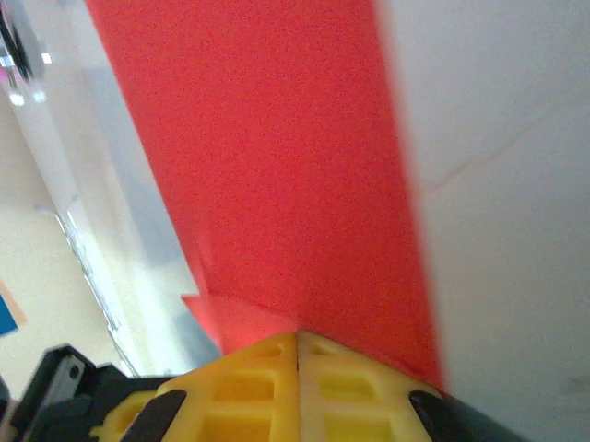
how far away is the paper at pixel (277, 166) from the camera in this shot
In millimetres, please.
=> ~77 mm
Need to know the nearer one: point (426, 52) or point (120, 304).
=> point (426, 52)
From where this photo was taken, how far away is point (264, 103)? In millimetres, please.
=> ~72 mm
